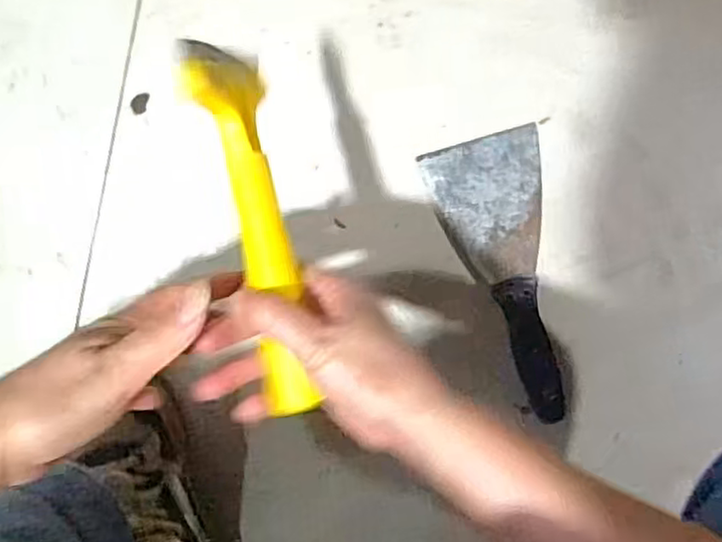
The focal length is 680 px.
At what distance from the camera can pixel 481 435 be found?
307mm

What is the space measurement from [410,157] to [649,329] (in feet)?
0.83

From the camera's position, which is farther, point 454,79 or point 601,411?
point 601,411

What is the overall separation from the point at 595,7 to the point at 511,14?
6.6cm

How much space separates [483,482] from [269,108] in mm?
348

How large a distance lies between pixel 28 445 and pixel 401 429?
6.41 inches

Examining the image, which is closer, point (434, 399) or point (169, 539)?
point (434, 399)

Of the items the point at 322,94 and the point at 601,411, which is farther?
the point at 601,411

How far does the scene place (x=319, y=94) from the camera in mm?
539

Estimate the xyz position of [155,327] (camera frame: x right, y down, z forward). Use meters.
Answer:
(-0.096, 0.026, 0.315)

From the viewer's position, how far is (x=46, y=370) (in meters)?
0.29

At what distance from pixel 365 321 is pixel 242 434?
310 millimetres

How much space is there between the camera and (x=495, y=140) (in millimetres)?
546

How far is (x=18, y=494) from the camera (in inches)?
15.32

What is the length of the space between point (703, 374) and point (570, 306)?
0.419 feet

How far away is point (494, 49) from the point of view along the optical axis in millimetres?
535

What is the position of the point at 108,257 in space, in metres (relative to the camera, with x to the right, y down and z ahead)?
(-0.210, -0.011, 0.562)

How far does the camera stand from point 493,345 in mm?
562

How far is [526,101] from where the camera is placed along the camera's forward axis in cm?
54.2

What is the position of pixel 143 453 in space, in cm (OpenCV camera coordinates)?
(-16.9, 14.2, 52.2)

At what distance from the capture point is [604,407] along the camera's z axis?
1.947 feet

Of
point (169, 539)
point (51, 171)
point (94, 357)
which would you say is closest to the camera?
point (94, 357)

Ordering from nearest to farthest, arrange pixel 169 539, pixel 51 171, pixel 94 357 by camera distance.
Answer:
1. pixel 94 357
2. pixel 169 539
3. pixel 51 171
